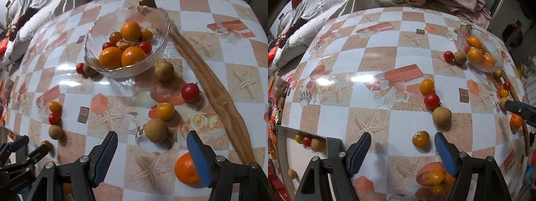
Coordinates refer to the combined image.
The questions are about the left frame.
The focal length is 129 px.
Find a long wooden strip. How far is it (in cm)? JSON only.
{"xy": [209, 88], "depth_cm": 14.9}
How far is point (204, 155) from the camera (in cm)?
7.8
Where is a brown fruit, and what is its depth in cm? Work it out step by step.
Location: (155, 130)
Opposite edges: (146, 123), (166, 138)
Apparent size = √((166 - 146)² + (138 - 123)²) = 25 px
Actual size ≈ 2.8 cm
Depth = focal length · actual size / apparent size = 129 · 2.8 / 25 = 14.4 cm
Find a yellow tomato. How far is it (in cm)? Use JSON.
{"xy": [165, 111], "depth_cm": 14.2}
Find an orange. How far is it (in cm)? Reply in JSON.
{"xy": [185, 170], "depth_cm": 11.1}
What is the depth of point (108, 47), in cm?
16.4
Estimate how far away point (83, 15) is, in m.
0.263
